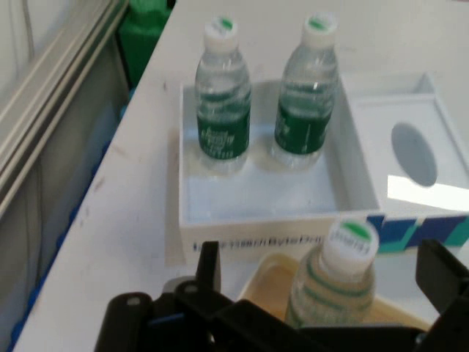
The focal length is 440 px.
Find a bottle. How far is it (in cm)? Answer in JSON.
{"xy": [222, 76], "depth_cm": 43.0}
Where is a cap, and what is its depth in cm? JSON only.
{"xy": [319, 27], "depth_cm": 40.7}
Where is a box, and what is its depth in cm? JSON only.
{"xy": [391, 169], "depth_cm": 45.4}
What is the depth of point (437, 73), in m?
0.652
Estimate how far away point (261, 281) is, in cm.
46.2
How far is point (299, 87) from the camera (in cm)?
44.8
